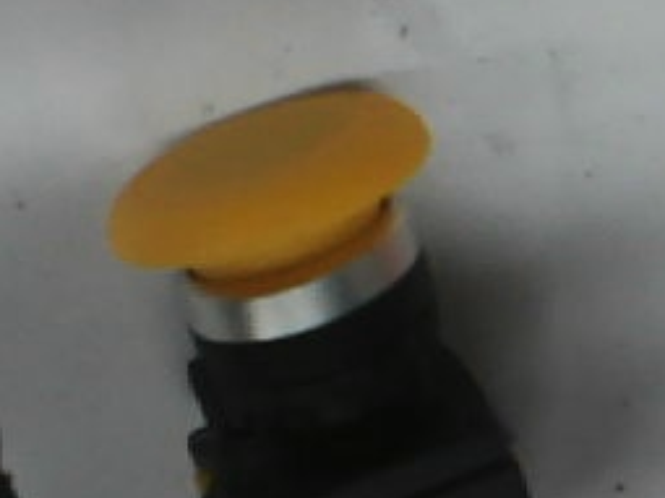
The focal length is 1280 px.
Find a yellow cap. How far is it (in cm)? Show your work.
Pixel: (285, 183)
Endpoints: (110, 233), (427, 154)
Size in the image = √((427 - 110)² + (233 - 154)²) = 327 px
Actual size ≈ 3.9 cm
Depth = focal length · actual size / size in the image = 1280 · 3.9 / 327 = 15.3 cm
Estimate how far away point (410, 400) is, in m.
0.152
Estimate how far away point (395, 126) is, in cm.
15.6
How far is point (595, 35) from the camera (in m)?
0.169
